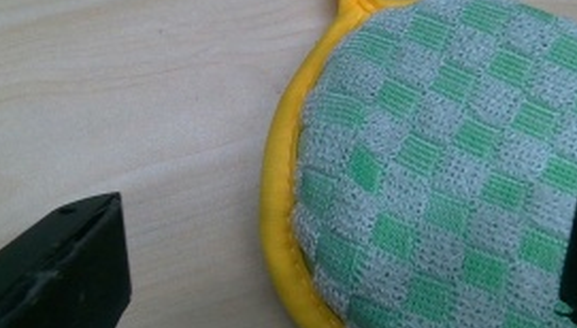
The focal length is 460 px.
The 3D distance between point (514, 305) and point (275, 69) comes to 0.099 m.
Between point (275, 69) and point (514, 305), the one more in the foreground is point (514, 305).
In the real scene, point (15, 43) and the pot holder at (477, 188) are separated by 0.149 m, point to point.
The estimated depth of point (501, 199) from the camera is 0.113 m.
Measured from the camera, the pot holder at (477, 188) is 0.113 m away.
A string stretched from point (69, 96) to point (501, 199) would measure 0.132 m.
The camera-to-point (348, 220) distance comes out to 0.108 m.
